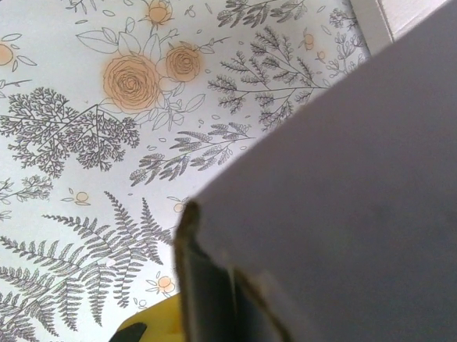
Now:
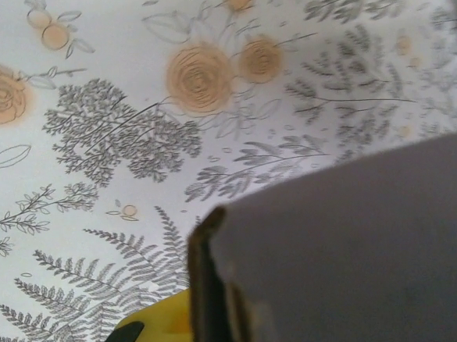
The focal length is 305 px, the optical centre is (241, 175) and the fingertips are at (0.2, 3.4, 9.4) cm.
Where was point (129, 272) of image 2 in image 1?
[87, 250]
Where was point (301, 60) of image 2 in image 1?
[219, 60]
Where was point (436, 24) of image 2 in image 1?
[335, 23]
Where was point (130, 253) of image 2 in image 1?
[86, 234]
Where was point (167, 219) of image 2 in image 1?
[116, 202]
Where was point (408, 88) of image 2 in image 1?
[318, 77]
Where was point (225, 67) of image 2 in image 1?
[152, 70]
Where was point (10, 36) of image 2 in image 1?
out of view
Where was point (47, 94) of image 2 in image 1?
out of view
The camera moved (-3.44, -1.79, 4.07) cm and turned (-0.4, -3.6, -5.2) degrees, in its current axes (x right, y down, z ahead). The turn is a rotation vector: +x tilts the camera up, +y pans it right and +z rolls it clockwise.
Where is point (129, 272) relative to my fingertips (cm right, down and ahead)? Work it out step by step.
In image 1: (87, 250)
Lens distortion: small
With the camera's turn undone = (87, 250) rotated by (0.4, 3.6, 5.2) degrees = (105, 233)
Shift in y = 233 − 272 = -39 px
Pixels from centre = 233 − 175 = 58 px
Depth = (focal length × move down − pixels from centre × move ahead) ÷ shift = (305 × (-1.79) − 58 × 4.07) ÷ (-39) = (-545.95 − 236.06) ÷ (-39) = -782.01 ÷ (-39) = 20.1 cm
Right of the camera = (x − centre x) × depth ÷ focal length = (129 − 241) × 20.1 ÷ 305 = -7.4 cm
Down from the camera = (y − centre y) × depth ÷ focal length = (272 − 175) × 20.1 ÷ 305 = 6.4 cm
Offset = (right, down, depth) − fingertips = (-7.4, 6.4, 20.1) − (0.2, 3.4, 9.4) = (-7.6, 3.0, 10.7) cm
Between the fingers? no
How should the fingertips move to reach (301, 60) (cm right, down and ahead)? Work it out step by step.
In image 1: (219, 60)
Lens distortion: small
With the camera's turn undone = (219, 60) rotated by (0.4, 3.6, 5.2) degrees = (249, 57)
Shift in x = 249 − 301 = -52 px
Pixels from centre = 249 − 241 = 8 px
Depth = (focal length × move right − pixels from centre × move ahead) ÷ shift = (305 × (-3.44) − 8 × 4.07) ÷ (-52) = (-1049.2 − 32.56) ÷ (-52) = -1081.76 ÷ (-52) = 20.8 cm
Right of the camera = (x − centre x) × depth ÷ focal length = (301 − 241) × 20.8 ÷ 305 = 4.1 cm
Down from the camera = (y − centre y) × depth ÷ focal length = (60 − 175) × 20.8 ÷ 305 = -7.8 cm
Offset = (right, down, depth) − fingertips = (4.1, -7.8, 20.8) − (0.2, 3.4, 9.4) = (3.9, -11.2, 11.4) cm
Between the fingers? no
